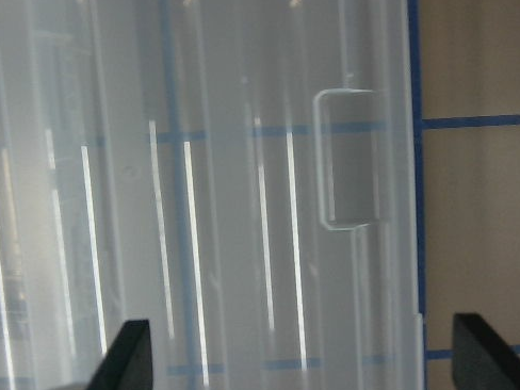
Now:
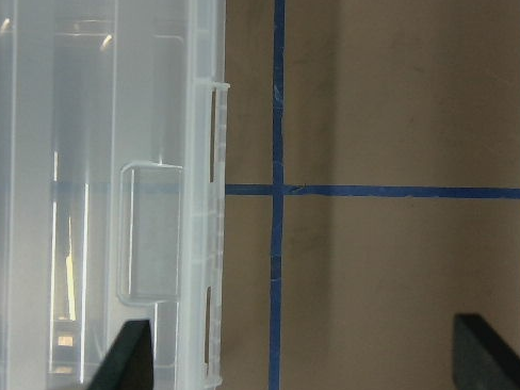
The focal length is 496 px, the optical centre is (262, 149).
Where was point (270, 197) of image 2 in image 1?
[168, 144]
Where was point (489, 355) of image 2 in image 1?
on the gripper
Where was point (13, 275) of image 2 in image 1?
out of view
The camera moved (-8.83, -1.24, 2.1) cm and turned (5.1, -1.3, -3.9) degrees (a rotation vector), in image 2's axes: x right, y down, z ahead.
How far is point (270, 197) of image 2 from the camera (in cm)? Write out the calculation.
In image 1: (168, 144)
Lens distortion: small
Without the rotation = (168, 144) rotated by (-5.1, 1.3, 3.9) degrees = (178, 182)
Disparity in x = 178 − 270 = -92 px
Pixels from centre = 178 − 262 = -84 px
Depth = (focal length × move right − pixels from centre × move ahead) / disparity = (496 × (-8.83) − (-84) × 2.1) / (-92) = (-4379.68 − (-176.4)) / (-92) = -4203.28 / (-92) = 45.7 cm
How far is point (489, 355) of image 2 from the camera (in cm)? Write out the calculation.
In image 1: it moves with the camera, so can't triangulate
Depth ≈ 12.1 cm
